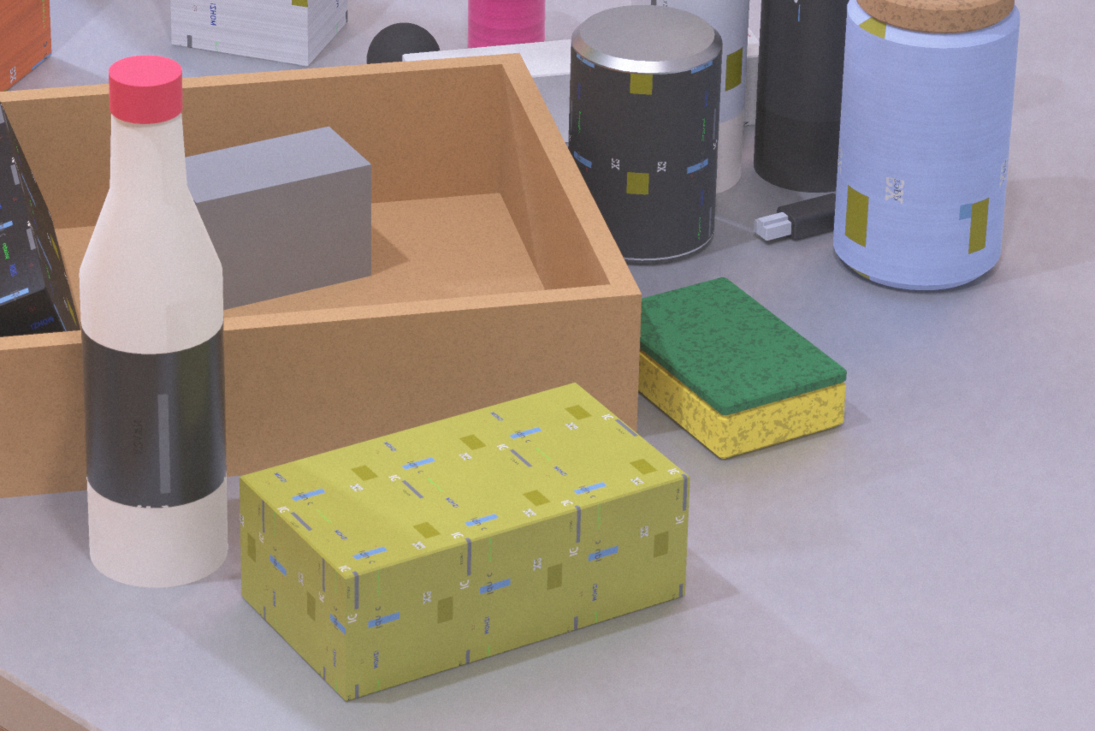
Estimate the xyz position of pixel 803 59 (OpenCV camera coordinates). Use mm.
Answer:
(129, -154, 2119)

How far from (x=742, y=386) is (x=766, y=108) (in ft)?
0.89

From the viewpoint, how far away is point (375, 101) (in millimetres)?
2100

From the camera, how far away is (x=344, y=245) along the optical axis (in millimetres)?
2043

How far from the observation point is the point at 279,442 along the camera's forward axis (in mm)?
1892

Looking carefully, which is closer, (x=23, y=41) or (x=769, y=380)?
(x=769, y=380)

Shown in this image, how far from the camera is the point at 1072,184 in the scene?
216.9cm

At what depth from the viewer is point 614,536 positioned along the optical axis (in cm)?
177.8

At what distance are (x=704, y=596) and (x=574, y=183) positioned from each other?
0.855 feet

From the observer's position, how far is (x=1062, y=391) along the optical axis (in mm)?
1979

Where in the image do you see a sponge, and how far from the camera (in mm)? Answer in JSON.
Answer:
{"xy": [734, 370], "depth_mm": 1930}

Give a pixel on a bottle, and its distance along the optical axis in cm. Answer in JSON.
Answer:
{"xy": [152, 349], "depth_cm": 175.6}

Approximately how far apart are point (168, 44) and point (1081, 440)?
24.05 inches

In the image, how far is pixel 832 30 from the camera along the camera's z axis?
6.923 feet

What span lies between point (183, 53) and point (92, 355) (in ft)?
1.77

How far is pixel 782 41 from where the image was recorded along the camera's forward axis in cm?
212.1

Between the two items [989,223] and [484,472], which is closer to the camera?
[484,472]

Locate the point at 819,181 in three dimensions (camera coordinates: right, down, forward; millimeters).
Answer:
(139, -94, 2151)

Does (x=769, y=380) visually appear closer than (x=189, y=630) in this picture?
No
